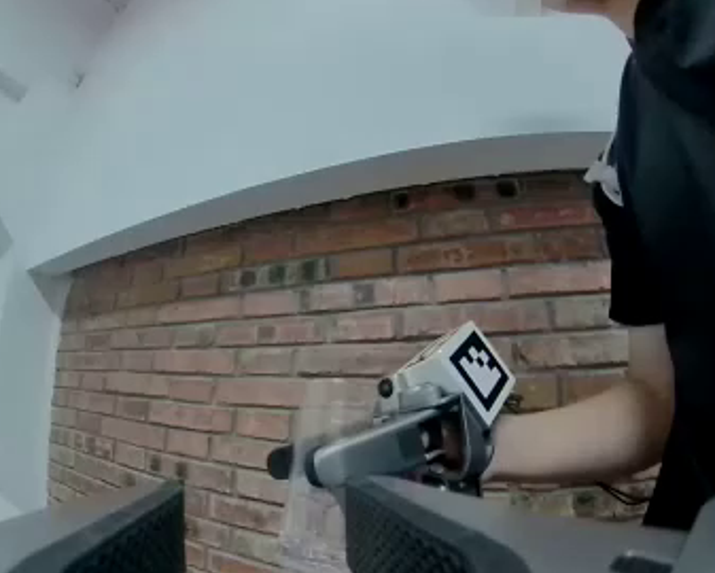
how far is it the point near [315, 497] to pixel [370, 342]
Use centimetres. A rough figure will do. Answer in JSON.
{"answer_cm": 38}
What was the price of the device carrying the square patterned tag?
The price of the device cannot be determined from the photo.
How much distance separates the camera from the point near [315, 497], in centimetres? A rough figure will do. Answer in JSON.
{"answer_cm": 16}
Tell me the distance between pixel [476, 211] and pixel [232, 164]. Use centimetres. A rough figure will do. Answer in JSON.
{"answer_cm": 44}
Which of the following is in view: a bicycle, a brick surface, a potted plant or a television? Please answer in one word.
Brick
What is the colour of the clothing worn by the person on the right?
Mostly black
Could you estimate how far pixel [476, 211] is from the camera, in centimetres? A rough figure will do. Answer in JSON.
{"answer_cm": 58}
